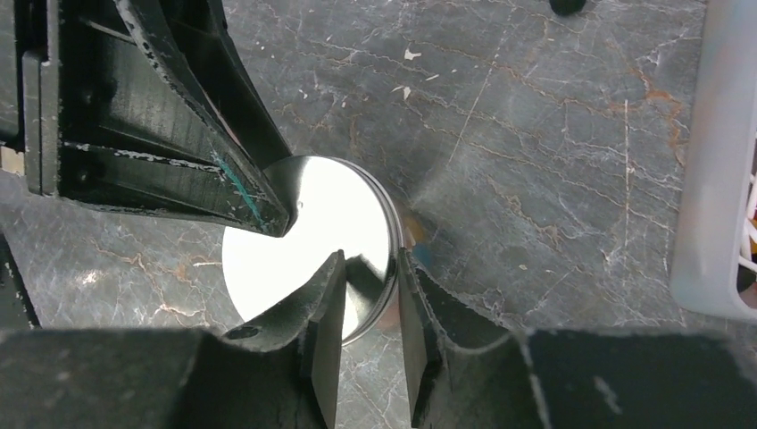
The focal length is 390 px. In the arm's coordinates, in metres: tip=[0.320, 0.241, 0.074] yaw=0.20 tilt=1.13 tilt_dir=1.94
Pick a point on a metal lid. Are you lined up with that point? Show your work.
Metal lid: at (312, 214)
Spot straight below the gripper: (372, 259)
Offset right in the picture ≈ -0.027 m
Offset up in the picture ≈ 0.020 m
Picture right, in the arm's axes = (cos(yaw), sin(yaw)) = (cos(0.20), sin(0.20)) = (0.980, 0.199)
Picture up, in the arm's axes = (-sin(yaw), cos(yaw)) = (-0.199, 0.980)
Move = offset right × picture right + offset up × picture up = -0.027 × (0.980, 0.199) + 0.020 × (-0.199, 0.980) = (-0.030, 0.014) m
Goal = tip + move = (0.320, 0.241) + (-0.030, 0.014) = (0.290, 0.255) m
Distance to move = √((-0.030)² + 0.014²) = 0.033 m
Lined up (within 0.02 m)? 0.033 ≥ 0.02, so no
